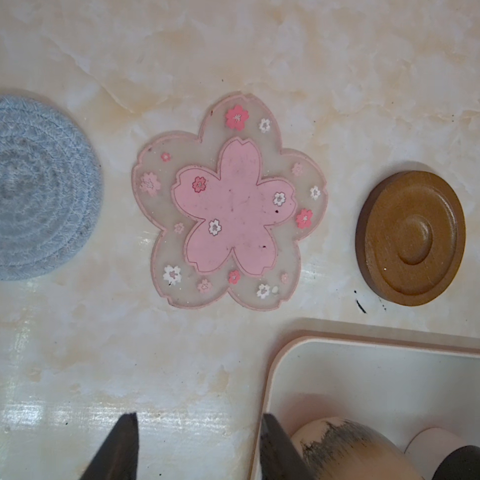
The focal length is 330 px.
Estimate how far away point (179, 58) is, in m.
0.235
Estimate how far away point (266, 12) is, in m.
0.249
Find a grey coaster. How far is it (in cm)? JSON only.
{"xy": [11, 178], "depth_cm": 20.9}
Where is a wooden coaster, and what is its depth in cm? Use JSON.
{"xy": [411, 223], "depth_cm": 28.8}
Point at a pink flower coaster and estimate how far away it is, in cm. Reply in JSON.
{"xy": [232, 197], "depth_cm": 25.1}
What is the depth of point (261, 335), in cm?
26.6
